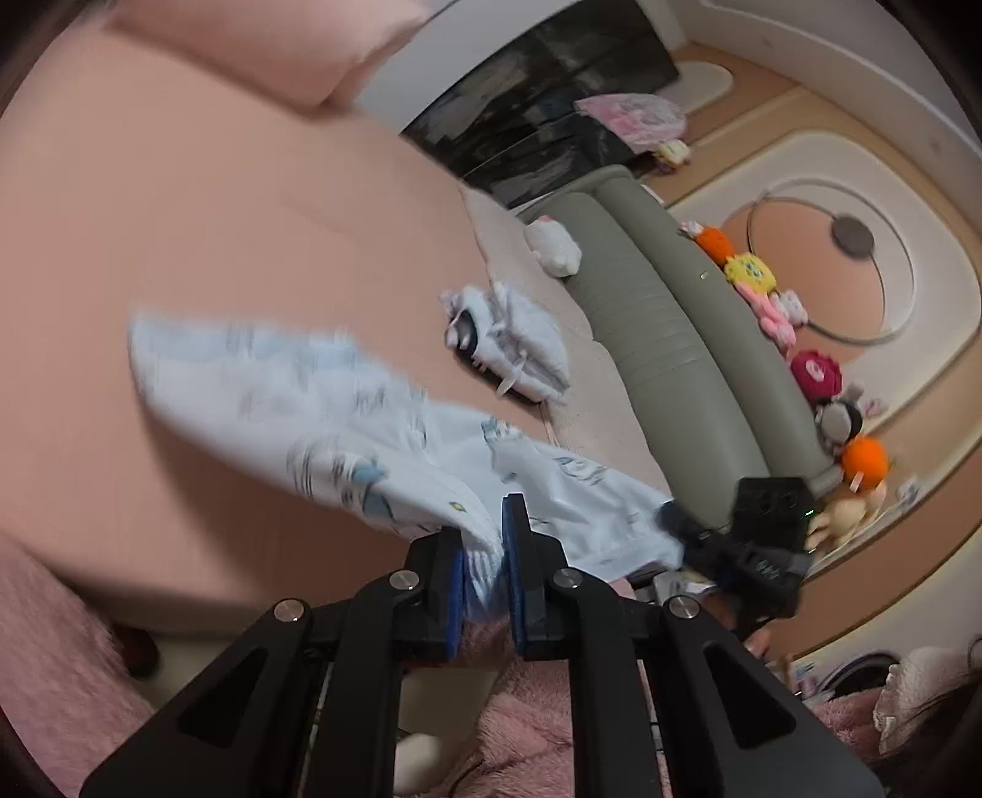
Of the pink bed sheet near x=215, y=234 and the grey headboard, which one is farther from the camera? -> The grey headboard
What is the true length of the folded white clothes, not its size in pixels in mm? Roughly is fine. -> 253 millimeters
